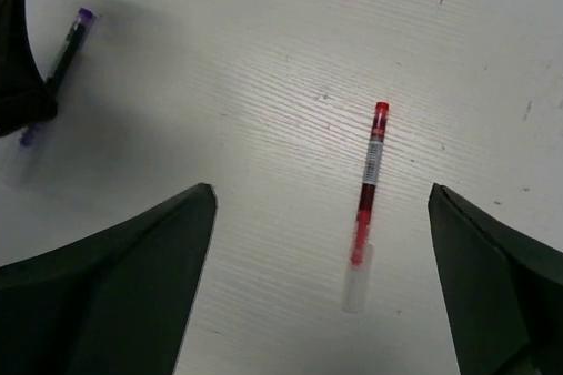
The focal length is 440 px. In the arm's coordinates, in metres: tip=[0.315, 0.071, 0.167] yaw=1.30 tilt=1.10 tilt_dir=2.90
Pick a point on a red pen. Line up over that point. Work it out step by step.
Red pen: pixel (360, 254)
Going straight down, the gripper lands at: (345, 217)
Error right in the picture ≈ 0.010 m
Error up in the picture ≈ -0.025 m
Picture right, in the arm's axes = (cos(yaw), sin(yaw)) = (cos(1.30), sin(1.30)) = (0.267, 0.964)
Picture up, in the arm's axes = (-sin(yaw), cos(yaw)) = (-0.964, 0.267)
Move = error right × picture right + error up × picture up = 0.010 × (0.267, 0.964) + (-0.025) × (-0.964, 0.267) = (0.027, 0.003) m
New position = tip + move = (0.315, 0.071) + (0.027, 0.003) = (0.342, 0.074) m
Length of the move = √(0.027² + 0.003²) = 0.027 m
Lined up before the move (within 0.02 m)? 0.027 ≥ 0.02, so no
